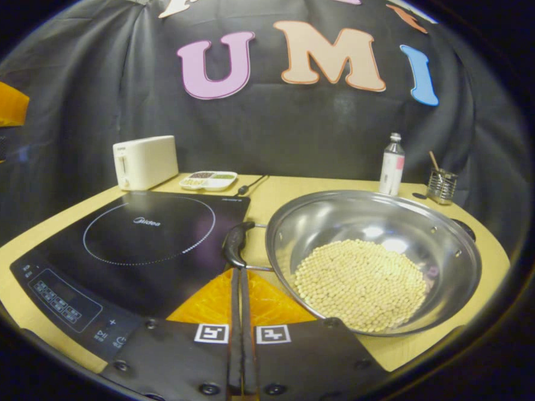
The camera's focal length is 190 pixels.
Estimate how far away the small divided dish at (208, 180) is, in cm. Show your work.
Real size ~ 16.3 cm
Edge pixels: (180, 181), (235, 181)
Apparent size = 235 - 180 = 55 px
Depth = focal length * real size / apparent size = 190 * 16.3 / 55 = 56.3 cm
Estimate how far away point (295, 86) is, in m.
0.509
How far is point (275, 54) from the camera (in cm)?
46.4
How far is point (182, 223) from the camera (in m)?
0.254
